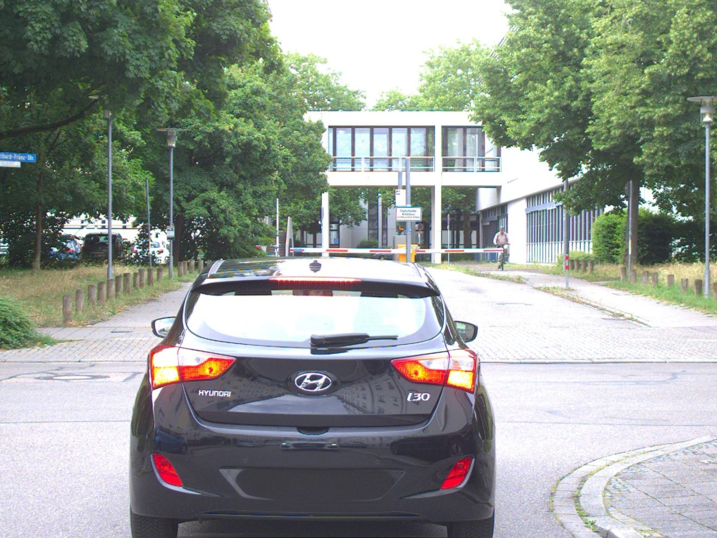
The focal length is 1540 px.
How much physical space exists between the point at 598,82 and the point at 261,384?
39.0m

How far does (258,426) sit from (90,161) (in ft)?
134

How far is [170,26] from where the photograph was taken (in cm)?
2785

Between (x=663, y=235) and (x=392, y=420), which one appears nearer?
(x=392, y=420)

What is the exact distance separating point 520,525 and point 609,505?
1133mm

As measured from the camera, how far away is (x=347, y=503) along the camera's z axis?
6.86m

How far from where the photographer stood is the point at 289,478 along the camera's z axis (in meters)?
6.85

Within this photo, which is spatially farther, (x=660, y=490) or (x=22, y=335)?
(x=22, y=335)

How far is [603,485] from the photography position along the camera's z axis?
10.3 m

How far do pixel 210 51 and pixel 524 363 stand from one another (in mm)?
15173

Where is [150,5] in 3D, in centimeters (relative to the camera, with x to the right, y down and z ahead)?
(-378, -475, 2783)

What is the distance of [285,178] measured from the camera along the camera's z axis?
58176 millimetres

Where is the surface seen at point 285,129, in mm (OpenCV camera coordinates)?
(-2738, -5151, 57259)

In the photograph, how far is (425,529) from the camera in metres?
6.93

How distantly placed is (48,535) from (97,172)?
43.1 metres

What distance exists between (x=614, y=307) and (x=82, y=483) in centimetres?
2321

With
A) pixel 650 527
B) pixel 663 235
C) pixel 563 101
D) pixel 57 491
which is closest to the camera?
pixel 650 527

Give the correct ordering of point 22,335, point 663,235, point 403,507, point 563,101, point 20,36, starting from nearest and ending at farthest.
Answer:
point 403,507 → point 22,335 → point 20,36 → point 563,101 → point 663,235

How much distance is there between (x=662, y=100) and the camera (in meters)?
40.3

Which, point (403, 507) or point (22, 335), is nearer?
point (403, 507)

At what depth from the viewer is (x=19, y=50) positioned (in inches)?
1047

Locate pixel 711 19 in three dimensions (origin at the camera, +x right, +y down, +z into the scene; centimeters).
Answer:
(899, -632, 3925)

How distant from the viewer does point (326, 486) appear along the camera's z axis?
6869 millimetres
